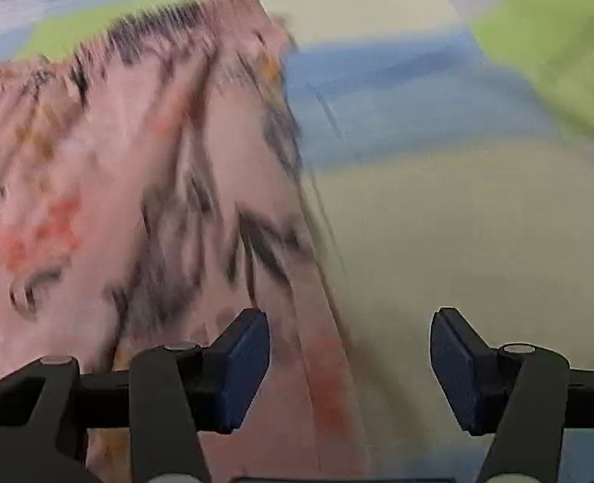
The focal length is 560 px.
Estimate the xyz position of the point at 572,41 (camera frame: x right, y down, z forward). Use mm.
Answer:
(161, -116, 297)

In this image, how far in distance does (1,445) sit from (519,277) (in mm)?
188

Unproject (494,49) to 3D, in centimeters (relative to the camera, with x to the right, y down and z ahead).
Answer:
(11.2, -10.9, 30.4)

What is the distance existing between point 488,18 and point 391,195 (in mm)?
163

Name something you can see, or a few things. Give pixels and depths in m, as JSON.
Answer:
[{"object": "checked sheet", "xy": [542, 255], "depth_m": 0.213}]

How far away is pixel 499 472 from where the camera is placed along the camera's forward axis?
6.4 cm

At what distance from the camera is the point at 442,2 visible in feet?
1.12

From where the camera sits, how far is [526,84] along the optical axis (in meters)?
0.28

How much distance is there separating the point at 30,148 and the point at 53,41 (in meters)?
0.15

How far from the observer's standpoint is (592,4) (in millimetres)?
298

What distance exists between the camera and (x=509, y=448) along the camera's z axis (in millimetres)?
69

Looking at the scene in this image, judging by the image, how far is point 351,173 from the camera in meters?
0.25

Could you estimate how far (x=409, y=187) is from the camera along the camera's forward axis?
239 mm

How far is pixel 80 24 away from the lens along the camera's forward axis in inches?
15.66
